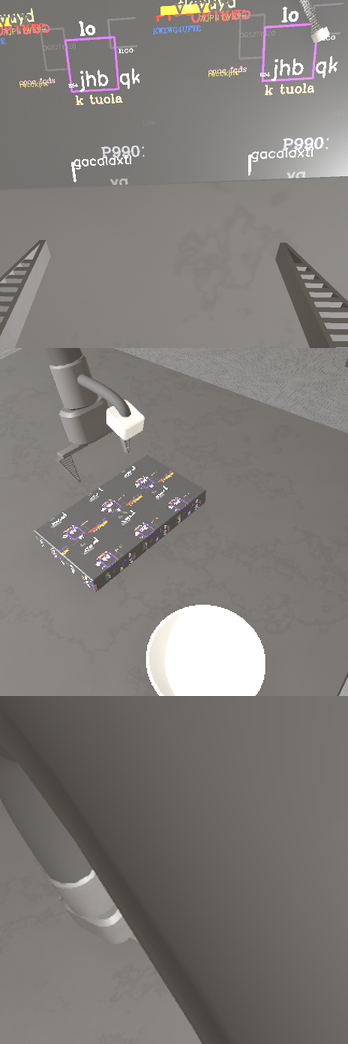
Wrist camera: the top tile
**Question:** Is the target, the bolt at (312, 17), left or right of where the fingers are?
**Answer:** Right

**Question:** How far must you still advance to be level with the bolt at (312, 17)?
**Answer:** 2.1 centimeters

